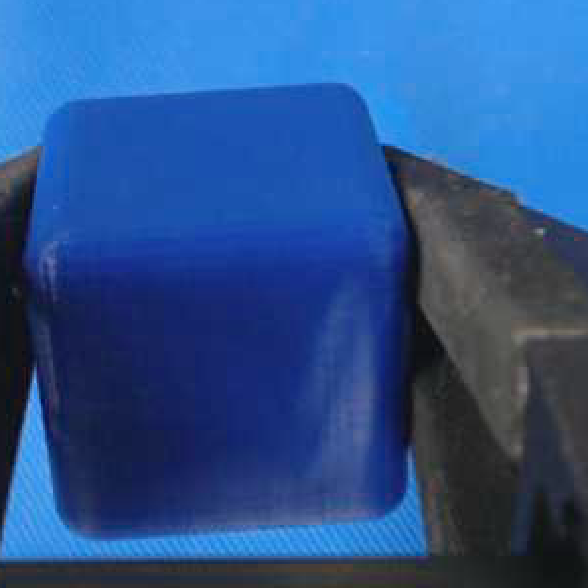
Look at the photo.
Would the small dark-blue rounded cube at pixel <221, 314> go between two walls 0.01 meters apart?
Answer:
No.
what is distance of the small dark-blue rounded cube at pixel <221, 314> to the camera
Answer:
Depth: 117 millimeters.
